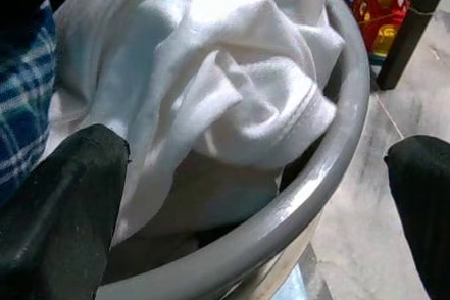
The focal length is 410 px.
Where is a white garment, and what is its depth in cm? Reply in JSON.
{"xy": [205, 43], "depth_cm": 13.4}
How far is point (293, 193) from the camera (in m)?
0.154
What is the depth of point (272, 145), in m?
0.147
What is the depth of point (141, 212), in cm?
14.2
